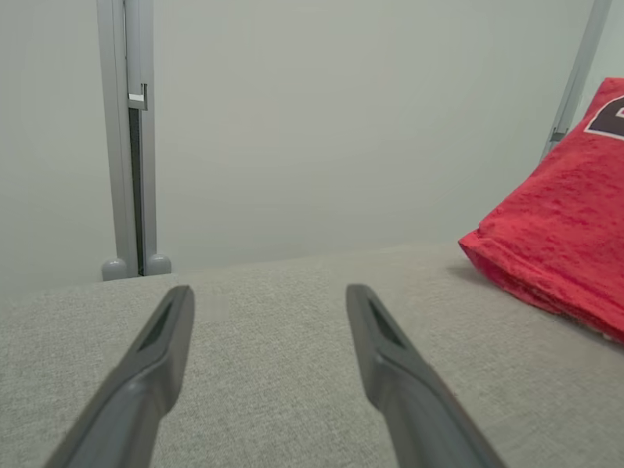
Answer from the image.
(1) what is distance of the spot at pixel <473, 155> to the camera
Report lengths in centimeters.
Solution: Its depth is about 89.5 cm.
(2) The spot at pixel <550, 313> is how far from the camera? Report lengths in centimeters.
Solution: That's 32.6 cm.
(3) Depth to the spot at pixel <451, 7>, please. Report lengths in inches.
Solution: 28.9 in, roughly.
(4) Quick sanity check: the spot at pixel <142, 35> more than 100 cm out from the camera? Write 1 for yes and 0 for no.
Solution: 0
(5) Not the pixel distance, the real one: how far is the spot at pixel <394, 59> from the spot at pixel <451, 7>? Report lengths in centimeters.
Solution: 14.3 cm
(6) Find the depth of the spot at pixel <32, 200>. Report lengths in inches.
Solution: It's roughly 19.8 in from the lens.
